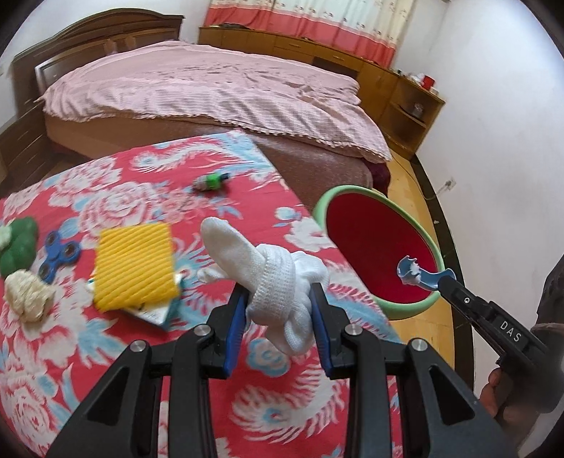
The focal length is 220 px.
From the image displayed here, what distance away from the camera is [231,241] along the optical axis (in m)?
0.106

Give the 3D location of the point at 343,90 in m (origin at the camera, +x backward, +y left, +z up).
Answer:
(-1.114, -0.372, 0.841)

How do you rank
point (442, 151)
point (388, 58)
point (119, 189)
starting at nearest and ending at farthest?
point (119, 189) < point (442, 151) < point (388, 58)

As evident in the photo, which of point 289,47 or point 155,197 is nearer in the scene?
point 155,197

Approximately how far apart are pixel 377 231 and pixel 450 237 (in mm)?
1150

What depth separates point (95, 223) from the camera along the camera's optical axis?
195 millimetres

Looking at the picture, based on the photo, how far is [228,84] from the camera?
0.721m

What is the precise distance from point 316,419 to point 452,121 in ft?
7.107

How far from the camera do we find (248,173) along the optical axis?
310 millimetres

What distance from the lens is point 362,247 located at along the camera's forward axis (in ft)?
1.552

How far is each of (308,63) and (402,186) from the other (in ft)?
6.355

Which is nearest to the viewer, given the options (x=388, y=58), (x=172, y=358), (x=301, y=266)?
(x=172, y=358)

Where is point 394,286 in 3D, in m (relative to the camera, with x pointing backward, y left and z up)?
(-0.415, -0.238, -0.120)

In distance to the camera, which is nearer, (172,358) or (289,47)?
(172,358)

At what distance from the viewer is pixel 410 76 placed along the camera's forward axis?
1937 mm

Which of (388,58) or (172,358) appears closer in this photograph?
(172,358)

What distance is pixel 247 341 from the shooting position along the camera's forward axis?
167 millimetres

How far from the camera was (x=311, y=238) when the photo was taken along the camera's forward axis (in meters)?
0.256

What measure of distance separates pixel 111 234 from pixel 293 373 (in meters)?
0.204

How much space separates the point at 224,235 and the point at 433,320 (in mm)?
1175

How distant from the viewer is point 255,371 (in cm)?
15.2

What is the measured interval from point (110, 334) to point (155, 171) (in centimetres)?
22.5

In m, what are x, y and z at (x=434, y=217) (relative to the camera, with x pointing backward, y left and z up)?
(-1.380, -1.151, 0.092)
